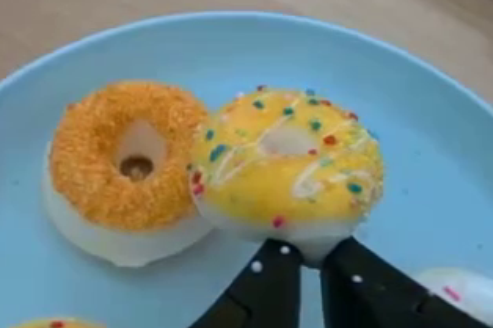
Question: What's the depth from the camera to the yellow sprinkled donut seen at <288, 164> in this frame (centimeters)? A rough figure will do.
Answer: 10 cm

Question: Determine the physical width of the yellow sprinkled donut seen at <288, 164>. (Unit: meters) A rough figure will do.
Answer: 0.04 m

